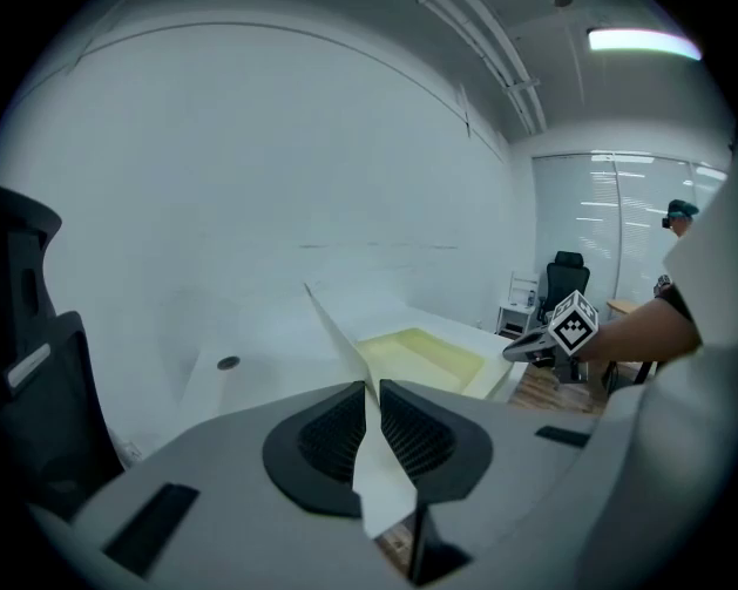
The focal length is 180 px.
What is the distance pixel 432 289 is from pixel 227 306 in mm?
991

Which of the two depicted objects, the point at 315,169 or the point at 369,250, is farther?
the point at 369,250

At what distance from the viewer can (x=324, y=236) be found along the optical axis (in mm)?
613

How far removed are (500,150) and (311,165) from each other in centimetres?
220.3

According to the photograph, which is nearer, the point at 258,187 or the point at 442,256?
the point at 258,187

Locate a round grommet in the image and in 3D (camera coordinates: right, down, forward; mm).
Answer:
(228, 363), at (-407, 198, 416)

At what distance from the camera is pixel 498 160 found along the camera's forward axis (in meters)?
1.345

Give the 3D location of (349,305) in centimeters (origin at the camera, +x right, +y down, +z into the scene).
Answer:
(-8.2, 4.4, 72.3)

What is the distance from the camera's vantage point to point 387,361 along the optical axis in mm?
452

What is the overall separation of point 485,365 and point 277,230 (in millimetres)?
679

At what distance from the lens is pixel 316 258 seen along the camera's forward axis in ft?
2.005

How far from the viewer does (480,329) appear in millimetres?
1595

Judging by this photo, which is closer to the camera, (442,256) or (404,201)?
(404,201)

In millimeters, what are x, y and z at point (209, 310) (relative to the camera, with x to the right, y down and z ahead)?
(-494, 48, 439)

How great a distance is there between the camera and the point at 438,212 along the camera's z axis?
0.932 meters

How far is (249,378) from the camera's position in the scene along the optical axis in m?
0.374

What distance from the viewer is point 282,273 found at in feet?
1.821

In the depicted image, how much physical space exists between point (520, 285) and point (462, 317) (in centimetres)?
138.4
